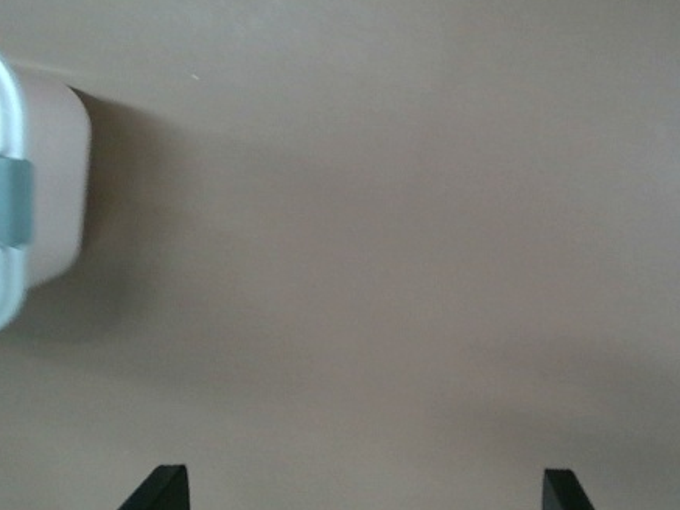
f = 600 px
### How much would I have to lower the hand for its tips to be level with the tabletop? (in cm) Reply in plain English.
The fingertips are 42.9 cm off the tabletop.

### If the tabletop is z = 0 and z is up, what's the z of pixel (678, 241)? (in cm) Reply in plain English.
Measured up from the tabletop, pixel (678, 241) is at 0.0 cm.

